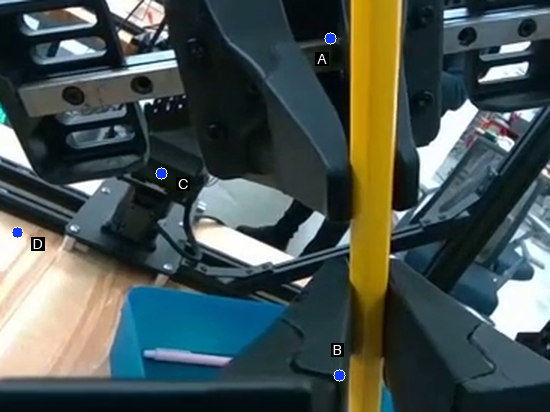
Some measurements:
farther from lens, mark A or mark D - mark D
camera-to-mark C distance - 54.9 centimetres
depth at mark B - 6.1 centimetres
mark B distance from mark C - 50.9 centimetres
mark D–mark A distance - 49.1 centimetres
